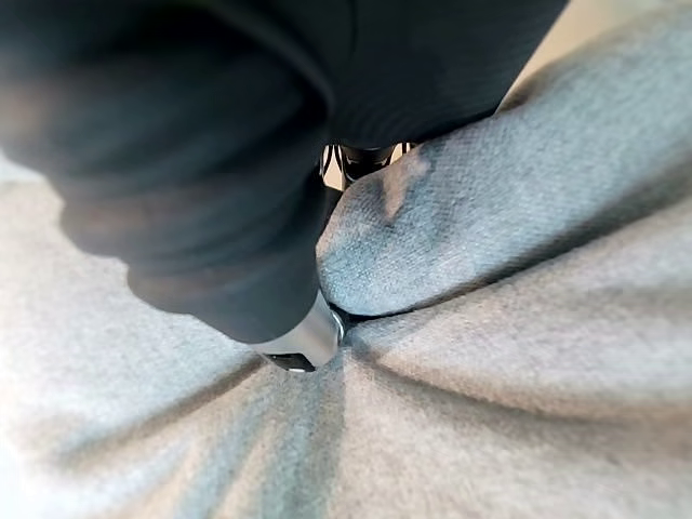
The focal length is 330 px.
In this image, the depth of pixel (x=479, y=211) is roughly 3 inches.
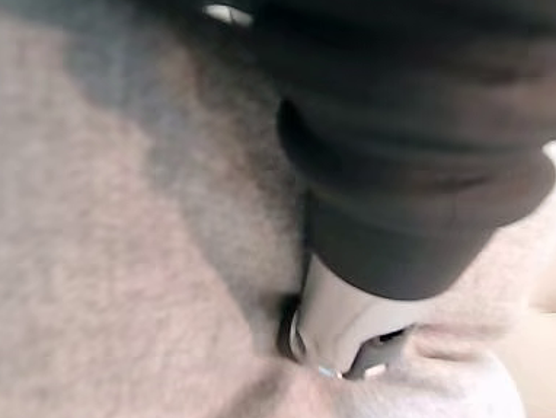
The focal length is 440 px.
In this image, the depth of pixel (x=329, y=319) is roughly 3 inches.
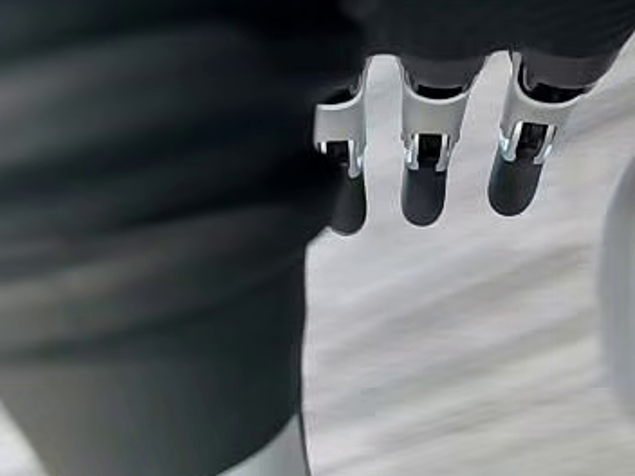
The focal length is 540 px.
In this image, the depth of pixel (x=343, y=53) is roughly 2 inches.
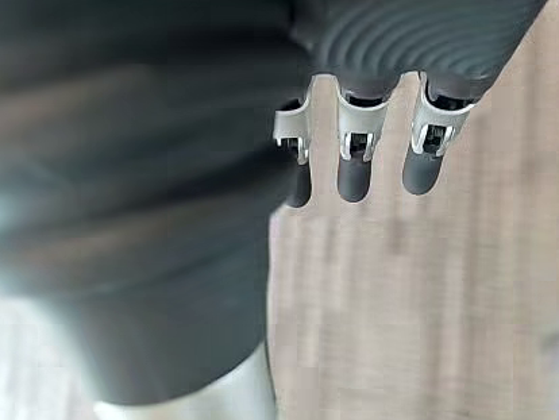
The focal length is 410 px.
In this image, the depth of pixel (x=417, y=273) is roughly 24 inches.
